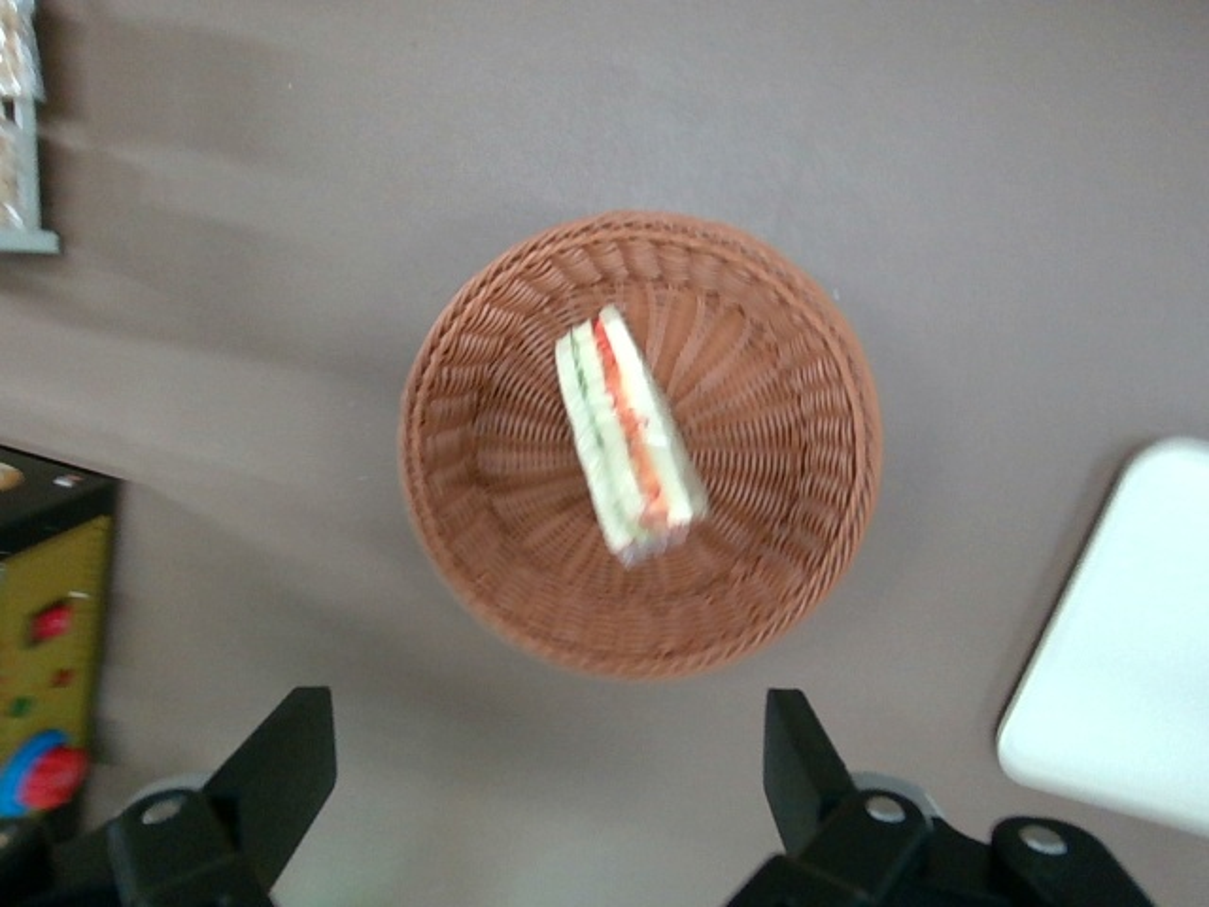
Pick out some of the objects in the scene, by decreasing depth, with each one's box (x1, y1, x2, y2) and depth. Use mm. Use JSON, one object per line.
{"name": "white plastic tray", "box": [997, 438, 1209, 835], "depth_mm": 534}
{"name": "brown wicker basket", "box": [399, 212, 880, 676], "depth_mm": 472}
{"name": "yellow black control box", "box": [0, 446, 119, 826], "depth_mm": 467}
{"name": "wrapped sandwich", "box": [555, 306, 708, 567], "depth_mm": 382}

